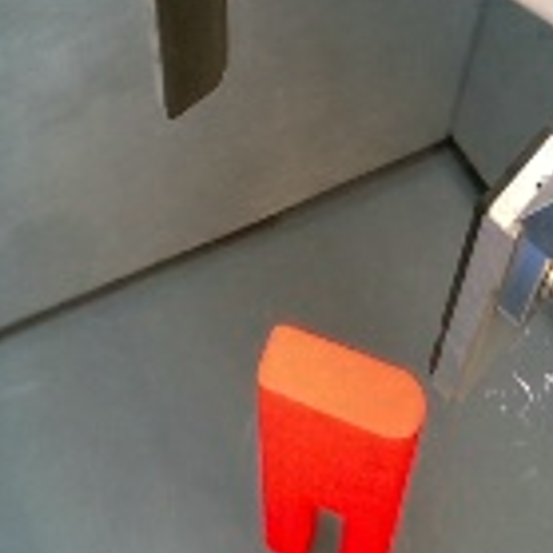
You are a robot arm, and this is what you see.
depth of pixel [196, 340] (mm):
329
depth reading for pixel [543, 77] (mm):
357
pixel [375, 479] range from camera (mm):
201
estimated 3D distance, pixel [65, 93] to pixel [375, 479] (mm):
223
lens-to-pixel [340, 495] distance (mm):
215
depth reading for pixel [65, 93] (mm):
325
